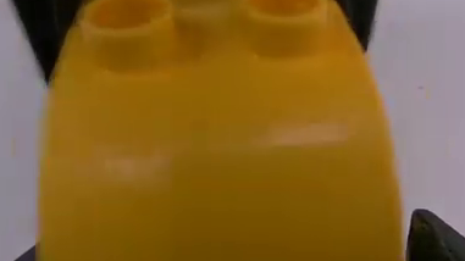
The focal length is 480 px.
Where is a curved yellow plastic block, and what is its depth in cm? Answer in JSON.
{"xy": [219, 203], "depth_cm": 4.6}
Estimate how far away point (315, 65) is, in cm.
5.1
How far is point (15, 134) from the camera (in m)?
0.132
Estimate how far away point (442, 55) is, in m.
0.165
